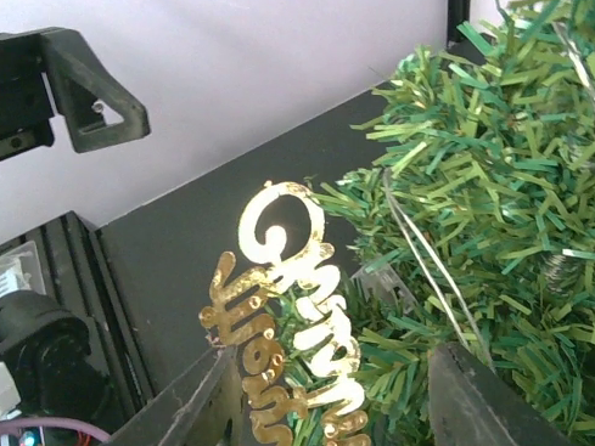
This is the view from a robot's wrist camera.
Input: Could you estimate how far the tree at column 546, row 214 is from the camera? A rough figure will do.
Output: Looks like 132 mm.
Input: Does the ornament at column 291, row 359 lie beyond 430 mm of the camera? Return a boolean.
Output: False
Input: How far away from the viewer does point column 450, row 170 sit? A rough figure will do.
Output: 152 mm from the camera.
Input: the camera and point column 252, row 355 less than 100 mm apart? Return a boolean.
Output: False
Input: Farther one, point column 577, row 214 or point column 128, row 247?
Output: Probably point column 128, row 247.
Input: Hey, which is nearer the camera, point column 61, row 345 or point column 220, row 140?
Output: Point column 61, row 345 is the nearer one.
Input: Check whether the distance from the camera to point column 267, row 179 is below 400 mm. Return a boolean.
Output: False
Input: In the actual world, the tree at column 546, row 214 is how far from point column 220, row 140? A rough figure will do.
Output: It comes to 675 mm.
